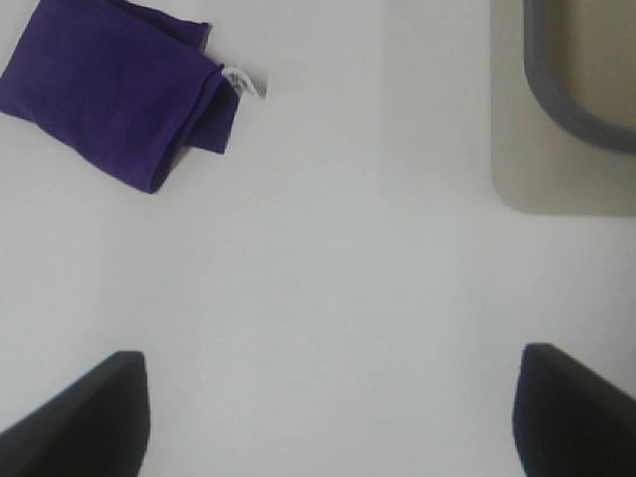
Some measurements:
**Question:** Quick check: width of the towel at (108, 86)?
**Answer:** 7.7 in, roughly.

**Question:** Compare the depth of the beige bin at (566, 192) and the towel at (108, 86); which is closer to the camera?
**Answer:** Looks like the beige bin.

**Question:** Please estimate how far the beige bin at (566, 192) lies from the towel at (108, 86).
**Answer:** They're about 14.3 in apart.

